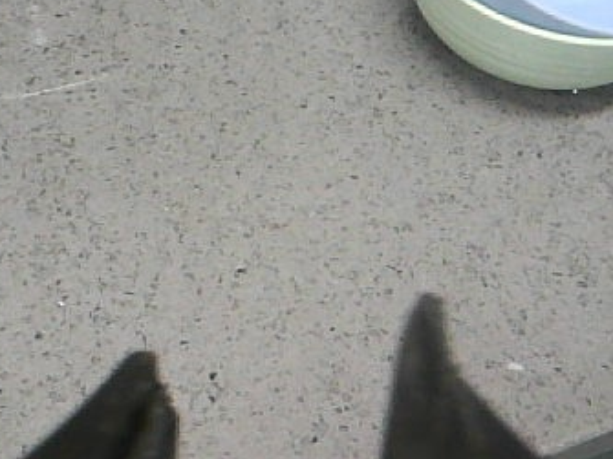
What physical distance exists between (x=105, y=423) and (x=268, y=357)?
0.721 feet

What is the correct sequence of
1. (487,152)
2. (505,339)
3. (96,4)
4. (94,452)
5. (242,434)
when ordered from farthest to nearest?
(96,4) → (487,152) → (505,339) → (242,434) → (94,452)

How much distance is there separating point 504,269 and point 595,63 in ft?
0.27

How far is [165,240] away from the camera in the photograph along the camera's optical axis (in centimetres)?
33.0

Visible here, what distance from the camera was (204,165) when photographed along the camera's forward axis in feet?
1.14

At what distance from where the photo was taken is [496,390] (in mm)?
308

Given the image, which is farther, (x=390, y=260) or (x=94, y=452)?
(x=390, y=260)

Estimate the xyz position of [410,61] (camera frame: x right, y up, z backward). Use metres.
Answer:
(0.045, 0.072, -0.387)

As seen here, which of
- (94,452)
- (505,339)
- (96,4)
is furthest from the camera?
(96,4)

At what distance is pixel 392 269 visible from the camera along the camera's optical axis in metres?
0.33

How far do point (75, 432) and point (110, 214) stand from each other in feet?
0.83

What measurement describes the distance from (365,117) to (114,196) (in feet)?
0.35

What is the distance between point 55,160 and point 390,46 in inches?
5.90

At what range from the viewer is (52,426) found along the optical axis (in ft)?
0.95

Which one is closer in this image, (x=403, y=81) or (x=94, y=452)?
(x=94, y=452)

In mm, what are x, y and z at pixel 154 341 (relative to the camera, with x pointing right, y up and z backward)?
(-52, -38, -308)

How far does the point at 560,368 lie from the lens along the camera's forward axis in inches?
12.35

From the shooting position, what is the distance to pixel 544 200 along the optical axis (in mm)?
351

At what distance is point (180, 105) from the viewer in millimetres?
364

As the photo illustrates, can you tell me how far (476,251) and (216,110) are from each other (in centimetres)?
11.8

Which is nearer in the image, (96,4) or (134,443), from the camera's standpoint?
(134,443)

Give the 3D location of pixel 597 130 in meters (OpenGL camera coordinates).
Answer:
(0.119, 0.041, -0.372)

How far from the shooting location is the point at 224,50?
38.2cm
